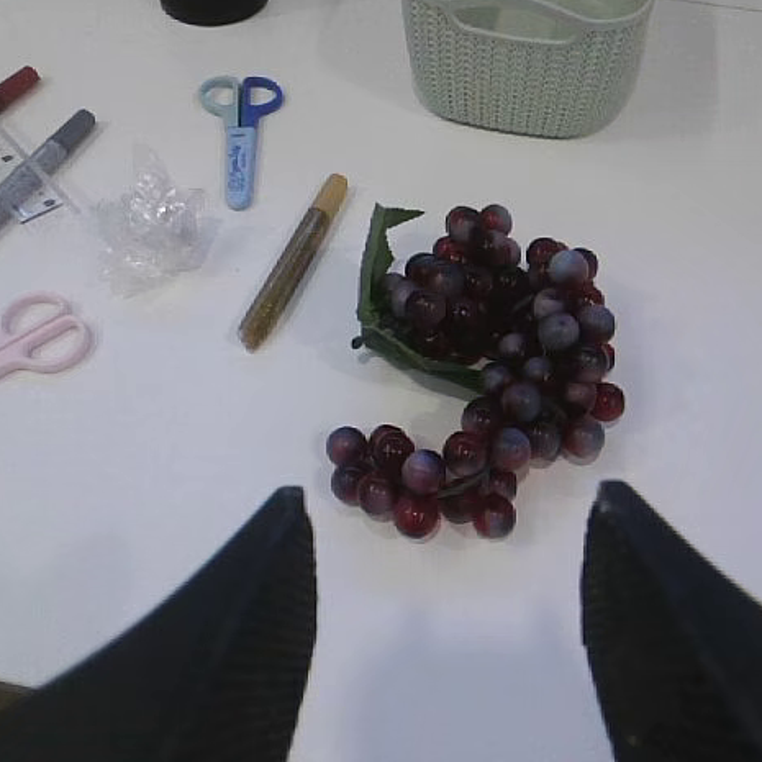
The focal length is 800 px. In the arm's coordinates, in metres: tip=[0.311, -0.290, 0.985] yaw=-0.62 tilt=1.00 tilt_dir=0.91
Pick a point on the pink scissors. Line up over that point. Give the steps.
Pink scissors: at (12, 348)
Where the gripper would land: (399, 722)
Gap right in the picture: about -0.194 m
Gap up in the picture: about 0.171 m
Picture right, in the arm's axes = (cos(yaw), sin(yaw)) = (cos(-0.62), sin(-0.62)) = (0.814, -0.581)
Picture up, in the arm's axes = (-sin(yaw), cos(yaw)) = (0.581, 0.814)
Move = gap right * picture right + gap up * picture up = -0.194 * (0.814, -0.581) + 0.171 * (0.581, 0.814) = (-0.059, 0.252) m
New position = tip + move = (0.311, -0.290) + (-0.059, 0.252) = (0.252, -0.038) m
Length of the move = sqrt((-0.059)^2 + 0.252^2) = 0.259 m
Lined up to begin with (within 0.02 m)? 0.259 >= 0.02, so no
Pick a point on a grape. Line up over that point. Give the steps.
Grape: at (423, 467)
Where the gripper would land: (399, 722)
Gap right in the picture: about 0.006 m
Gap up in the picture: about 0.089 m
Picture right, in the arm's axes = (cos(yaw), sin(yaw)) = (cos(-0.62), sin(-0.62)) = (0.814, -0.581)
Picture up, in the arm's axes = (-sin(yaw), cos(yaw)) = (0.581, 0.814)
Move = gap right * picture right + gap up * picture up = 0.006 * (0.814, -0.581) + 0.089 * (0.581, 0.814) = (0.057, 0.069) m
New position = tip + move = (0.311, -0.290) + (0.057, 0.069) = (0.368, -0.221) m
Length of the move = sqrt(0.057^2 + 0.069^2) = 0.089 m
Lined up to begin with (within 0.02 m)? 0.089 >= 0.02, so no
